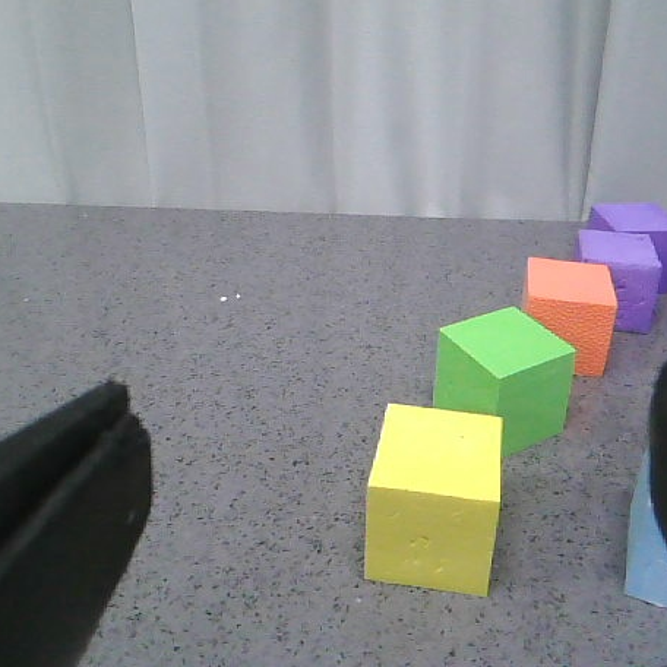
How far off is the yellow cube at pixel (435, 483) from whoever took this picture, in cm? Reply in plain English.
The yellow cube at pixel (435, 483) sits 32.4 cm from the camera.

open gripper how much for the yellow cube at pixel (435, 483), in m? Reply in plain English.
Measured across, the yellow cube at pixel (435, 483) comes to 0.059 m.

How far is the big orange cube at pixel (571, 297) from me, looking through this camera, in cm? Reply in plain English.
The big orange cube at pixel (571, 297) lies at roughly 48.7 cm from the camera.

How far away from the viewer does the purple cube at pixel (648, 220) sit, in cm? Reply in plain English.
In camera coordinates, the purple cube at pixel (648, 220) has a depth of 61.5 cm.

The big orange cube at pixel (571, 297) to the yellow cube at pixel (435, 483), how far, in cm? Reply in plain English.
As the crow flies, the big orange cube at pixel (571, 297) to the yellow cube at pixel (435, 483) is 20.6 cm.

